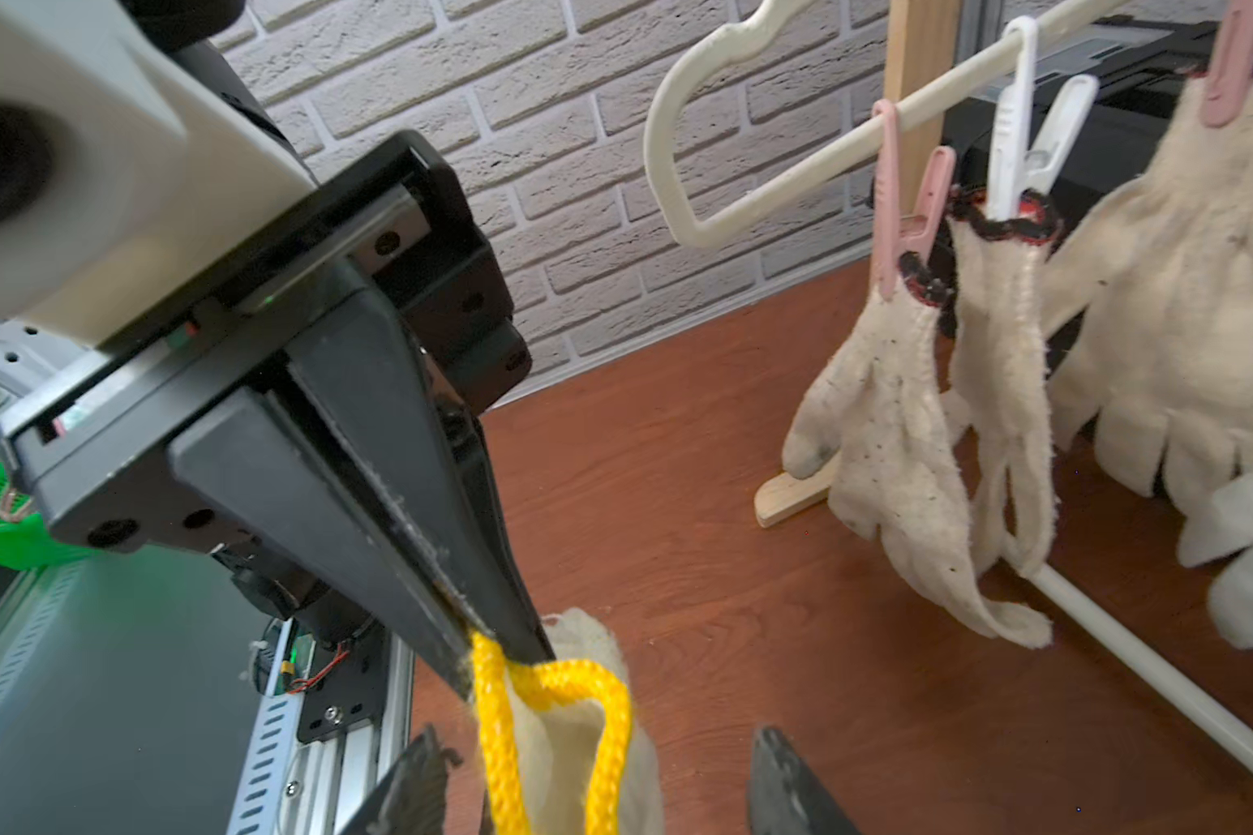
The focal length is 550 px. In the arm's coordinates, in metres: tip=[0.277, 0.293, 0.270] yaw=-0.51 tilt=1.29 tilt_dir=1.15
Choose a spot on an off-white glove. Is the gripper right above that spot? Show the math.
Off-white glove: pixel (867, 416)
Going straight down, the gripper lands: below the image
Gap right in the image ≈ 0.114 m
Gap up in the image ≈ 0.199 m
Image right, in the arm's axes = (cos(yaw), sin(yaw)) = (cos(-0.51), sin(-0.51)) = (0.873, -0.488)
Image up, in the arm's axes = (-sin(yaw), cos(yaw)) = (0.488, 0.873)
Move = gap right × image right + gap up × image up = 0.114 × (0.873, -0.488) + 0.199 × (0.488, 0.873) = (0.197, 0.118) m
Target = tip + move = (0.277, 0.293) + (0.197, 0.118) = (0.474, 0.411) m
Length of the move = √(0.197² + 0.118²) = 0.230 m
Lined up (within 0.02 m)? 0.230 ≥ 0.02, so no
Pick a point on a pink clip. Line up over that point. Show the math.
Pink clip: pixel (1246, 21)
Going straight down, the gripper lands: below the image
Gap right in the image ≈ 0.247 m
Gap up in the image ≈ 0.217 m
Image right, in the arm's axes = (cos(yaw), sin(yaw)) = (cos(-0.51), sin(-0.51)) = (0.873, -0.488)
Image up, in the arm's axes = (-sin(yaw), cos(yaw)) = (0.488, 0.873)
Move = gap right × image right + gap up × image up = 0.247 × (0.873, -0.488) + 0.217 × (0.488, 0.873) = (0.322, 0.069) m
Target = tip + move = (0.277, 0.293) + (0.322, 0.069) = (0.599, 0.362) m
Length of the move = √(0.322² + 0.069²) = 0.329 m
Lined up already (within 0.02 m)? 0.329 ≥ 0.02, so no
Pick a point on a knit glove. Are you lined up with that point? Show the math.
Knit glove: pixel (1203, 271)
Going straight down, the gripper lands: below the image
Gap right in the image ≈ 0.251 m
Gap up in the image ≈ 0.194 m
Image right, in the arm's axes = (cos(yaw), sin(yaw)) = (cos(-0.51), sin(-0.51)) = (0.873, -0.488)
Image up, in the arm's axes = (-sin(yaw), cos(yaw)) = (0.488, 0.873)
Move = gap right × image right + gap up × image up = 0.251 × (0.873, -0.488) + 0.194 × (0.488, 0.873) = (0.314, 0.047) m
Target = tip + move = (0.277, 0.293) + (0.314, 0.047) = (0.591, 0.340) m
Length of the move = √(0.314² + 0.047²) = 0.317 m
Lined up (within 0.02 m)? 0.317 ≥ 0.02, so no
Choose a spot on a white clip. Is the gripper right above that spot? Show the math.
White clip: pixel (1024, 166)
Going straight down, the gripper lands: below the image
Gap right in the image ≈ 0.181 m
Gap up in the image ≈ 0.218 m
Image right, in the arm's axes = (cos(yaw), sin(yaw)) = (cos(-0.51), sin(-0.51)) = (0.873, -0.488)
Image up, in the arm's axes = (-sin(yaw), cos(yaw)) = (0.488, 0.873)
Move = gap right × image right + gap up × image up = 0.181 × (0.873, -0.488) + 0.218 × (0.488, 0.873) = (0.264, 0.102) m
Target = tip + move = (0.277, 0.293) + (0.264, 0.102) = (0.541, 0.395) m
Length of the move = √(0.264² + 0.102²) = 0.283 m
Lined up (within 0.02 m)? 0.283 ≥ 0.02, so no
